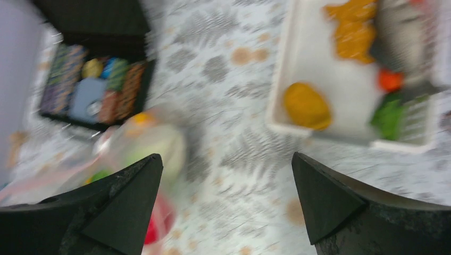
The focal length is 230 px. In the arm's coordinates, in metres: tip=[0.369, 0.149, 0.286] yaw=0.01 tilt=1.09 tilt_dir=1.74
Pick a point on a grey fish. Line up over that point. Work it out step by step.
Grey fish: pixel (398, 50)
Where the gripper would land: (276, 168)
Offset right in the image ≈ 0.191 m
Offset up in the image ≈ 0.163 m
Image right, in the arm's axes = (cos(yaw), sin(yaw)) = (cos(0.01), sin(0.01)) = (1.000, 0.010)
Image up, in the arm's axes = (-sin(yaw), cos(yaw)) = (-0.010, 1.000)
Move = offset right * image right + offset up * image up = 0.191 * (1.000, 0.010) + 0.163 * (-0.010, 1.000) = (0.189, 0.165) m
New position = tip + move = (0.369, 0.149) + (0.189, 0.165) = (0.558, 0.314) m
Distance to move = sqrt(0.189^2 + 0.165^2) = 0.251 m
Lined up before the move (within 0.02 m)? 0.251 >= 0.02, so no
